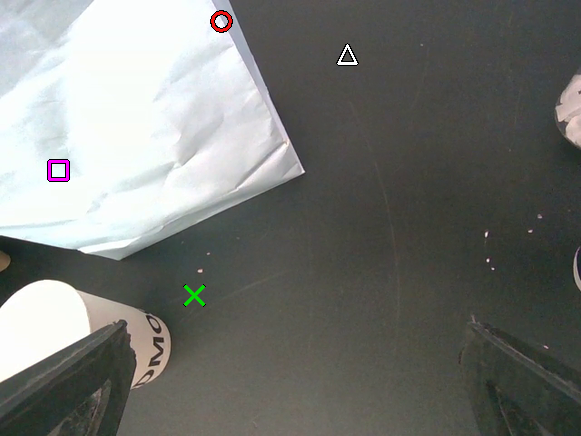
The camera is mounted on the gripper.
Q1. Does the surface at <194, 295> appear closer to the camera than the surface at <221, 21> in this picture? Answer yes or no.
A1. No

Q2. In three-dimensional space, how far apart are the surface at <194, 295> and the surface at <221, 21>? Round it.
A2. 23 cm

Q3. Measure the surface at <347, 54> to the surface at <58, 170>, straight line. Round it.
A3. 29 cm

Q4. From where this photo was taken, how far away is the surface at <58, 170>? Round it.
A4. 20 cm

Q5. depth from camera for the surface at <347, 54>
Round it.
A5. 37 cm

